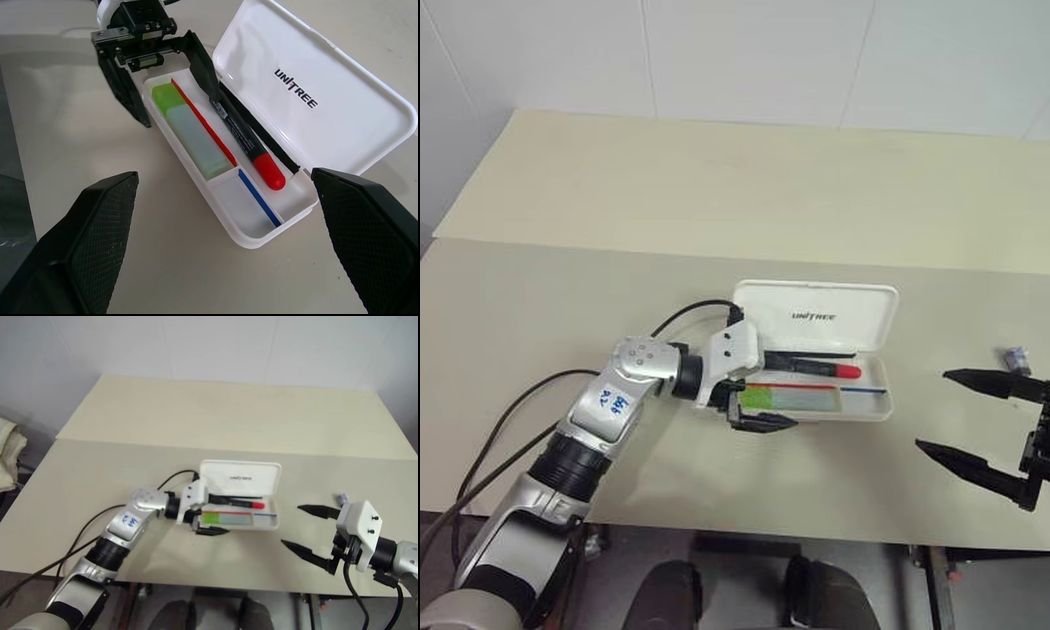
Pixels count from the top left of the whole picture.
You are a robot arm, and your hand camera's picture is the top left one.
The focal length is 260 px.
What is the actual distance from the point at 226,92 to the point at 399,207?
0.740 feet

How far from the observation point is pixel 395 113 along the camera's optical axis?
182 mm

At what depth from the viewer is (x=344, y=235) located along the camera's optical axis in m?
0.08

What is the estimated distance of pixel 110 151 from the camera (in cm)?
24.7

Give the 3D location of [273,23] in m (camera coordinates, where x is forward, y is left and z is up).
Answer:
(0.246, -0.065, 0.128)

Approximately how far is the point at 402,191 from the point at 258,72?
0.594ft

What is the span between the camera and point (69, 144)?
24.6cm

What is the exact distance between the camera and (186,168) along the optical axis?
9.50 inches

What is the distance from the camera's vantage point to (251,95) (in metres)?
0.27

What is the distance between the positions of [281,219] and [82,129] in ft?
0.68

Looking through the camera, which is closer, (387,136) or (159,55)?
(387,136)

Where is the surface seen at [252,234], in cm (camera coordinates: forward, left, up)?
(20.9, -3.8, -6.3)

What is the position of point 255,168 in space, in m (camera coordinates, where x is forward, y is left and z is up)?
(0.237, -0.046, -0.010)

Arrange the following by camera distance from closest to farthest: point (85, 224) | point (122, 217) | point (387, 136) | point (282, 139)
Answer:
point (85, 224)
point (122, 217)
point (387, 136)
point (282, 139)

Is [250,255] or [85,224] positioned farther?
[250,255]

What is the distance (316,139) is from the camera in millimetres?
223

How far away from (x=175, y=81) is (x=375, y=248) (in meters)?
0.25

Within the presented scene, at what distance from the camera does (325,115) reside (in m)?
0.22

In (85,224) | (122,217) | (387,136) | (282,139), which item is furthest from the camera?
(282,139)

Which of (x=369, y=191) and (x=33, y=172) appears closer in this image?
(x=369, y=191)

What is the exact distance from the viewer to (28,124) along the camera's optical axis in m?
0.25

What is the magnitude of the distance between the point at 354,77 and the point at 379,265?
0.17 meters

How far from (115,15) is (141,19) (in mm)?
27
